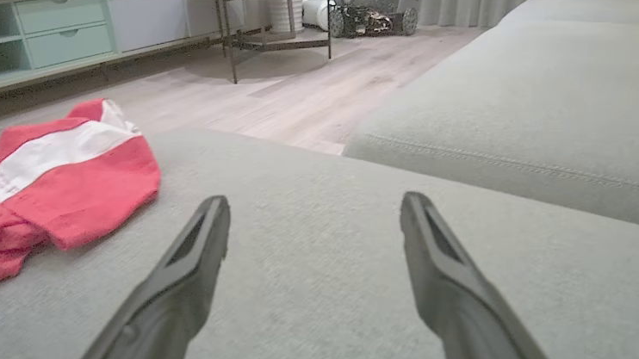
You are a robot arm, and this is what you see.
Give me the direct distance from the surface at 70,37 to the surface at 367,75.
[A] 81.9 centimeters [B] 145.2 centimeters
-> [B]
Give me the direct distance from the surface at 345,260 to the surface at 629,55.
[A] 183.3 centimeters [B] 40.4 centimeters [C] 86.0 centimeters [D] 19.0 centimeters
-> [C]
Give me the direct distance from the surface at 402,312 to the surface at 173,202.
[A] 22.4 centimeters [B] 11.4 centimeters
-> [A]
Which is the far one, the surface at 402,312 or the surface at 345,260?
[A] the surface at 345,260 [B] the surface at 402,312
-> [A]
